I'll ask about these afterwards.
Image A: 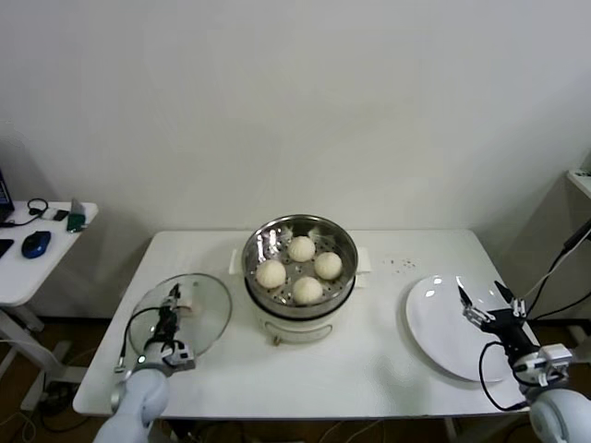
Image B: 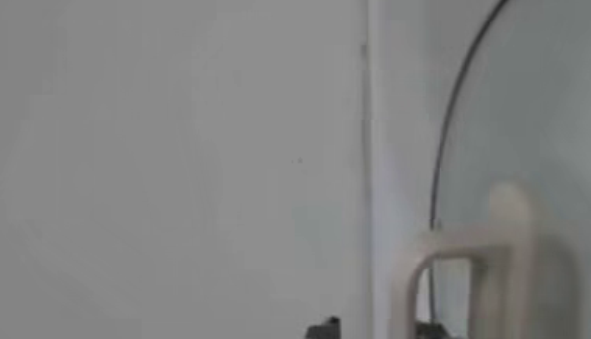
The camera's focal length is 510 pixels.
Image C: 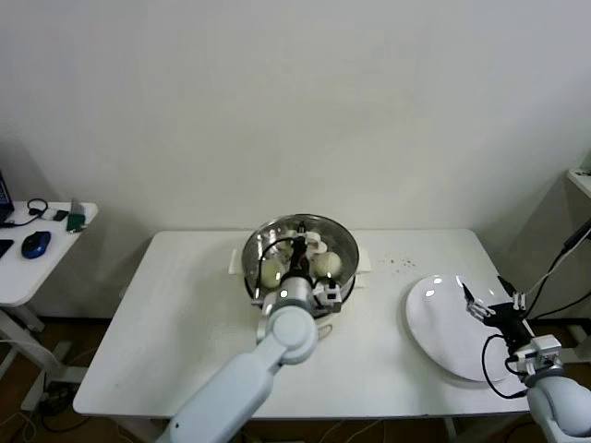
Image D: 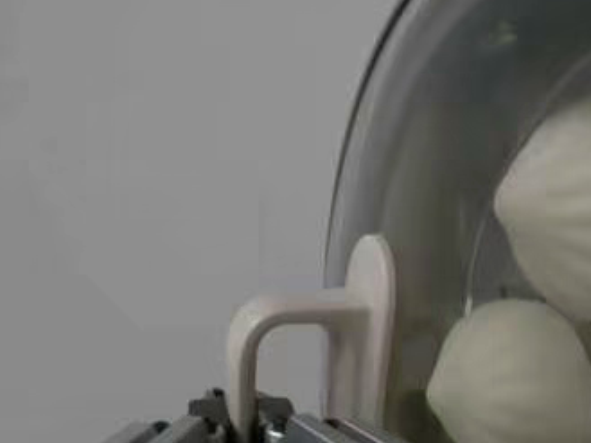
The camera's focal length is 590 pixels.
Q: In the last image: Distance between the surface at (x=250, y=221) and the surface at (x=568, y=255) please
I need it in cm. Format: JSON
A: {"estimate_cm": 31.3}
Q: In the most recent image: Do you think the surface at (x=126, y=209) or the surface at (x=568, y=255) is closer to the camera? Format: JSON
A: {"estimate": "surface at (x=568, y=255)"}
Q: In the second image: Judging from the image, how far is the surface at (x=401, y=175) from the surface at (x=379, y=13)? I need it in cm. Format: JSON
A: {"estimate_cm": 15.2}
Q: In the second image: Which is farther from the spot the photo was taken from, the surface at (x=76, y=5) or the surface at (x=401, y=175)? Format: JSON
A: {"estimate": "surface at (x=76, y=5)"}
